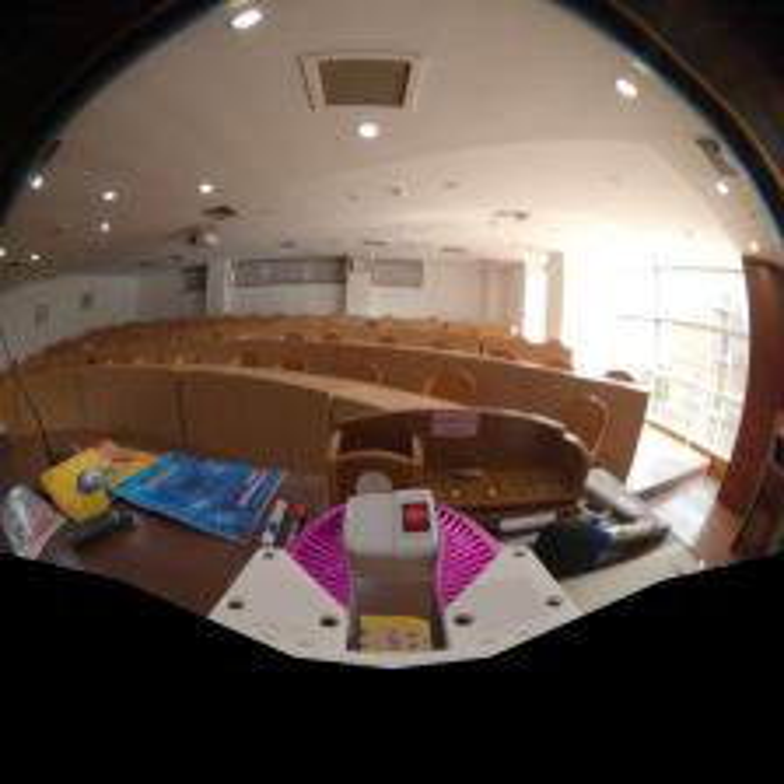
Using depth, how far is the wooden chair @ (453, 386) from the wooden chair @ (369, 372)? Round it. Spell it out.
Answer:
sixty-seven centimetres
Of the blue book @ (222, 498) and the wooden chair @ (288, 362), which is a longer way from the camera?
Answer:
the wooden chair
